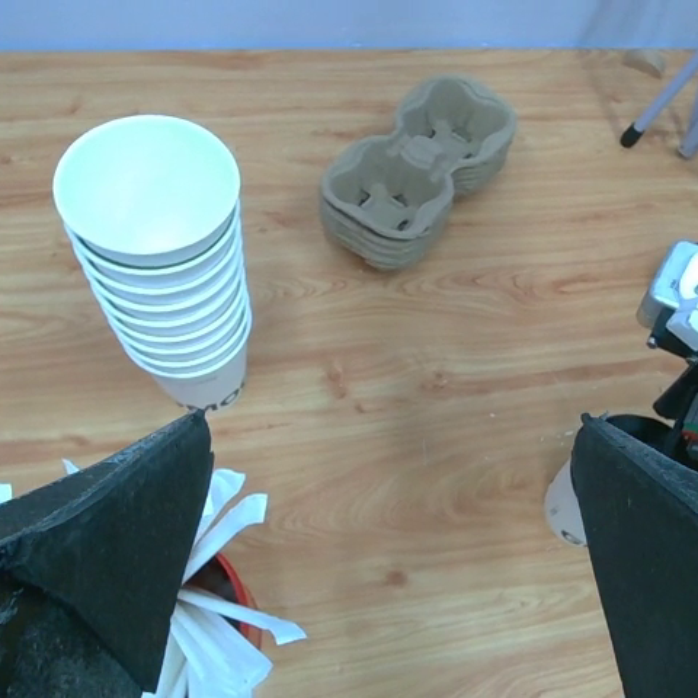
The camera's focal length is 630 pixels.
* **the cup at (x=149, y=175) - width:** 8.8 centimeters
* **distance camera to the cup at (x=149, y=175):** 34.8 centimeters
